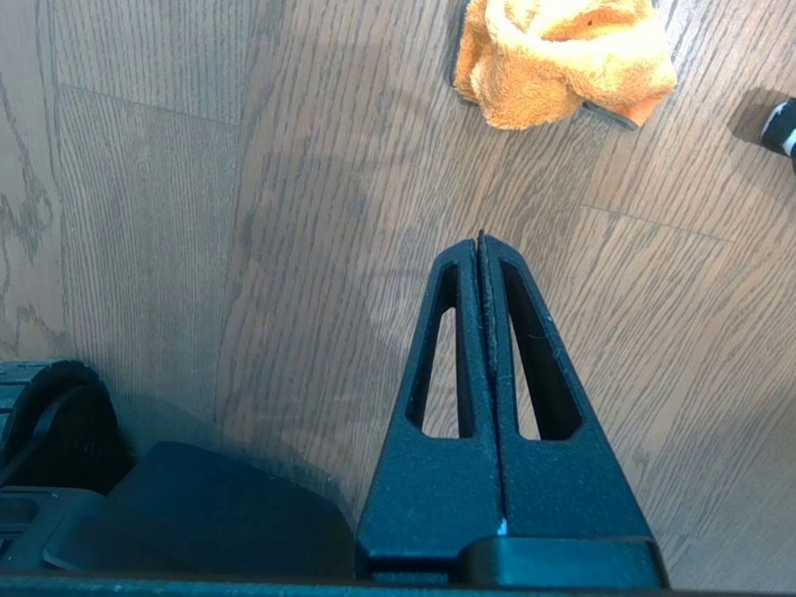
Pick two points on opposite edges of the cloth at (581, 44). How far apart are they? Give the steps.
True size ≈ 12.7 cm
Opposite edges: (459, 44), (669, 44)
Apparent size = 669 − 459 = 210 px
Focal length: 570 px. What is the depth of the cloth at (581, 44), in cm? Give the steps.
Depth = focal length × true size / apparent size = 570 × 12.7 / 210 = 34.5 cm
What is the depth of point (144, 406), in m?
0.529
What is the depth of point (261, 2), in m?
0.376
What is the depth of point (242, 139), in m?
0.417
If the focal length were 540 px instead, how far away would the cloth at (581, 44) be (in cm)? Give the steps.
Depth = focal length × true size / apparent size = 540 × 12.7 / 210 = 32.7 cm
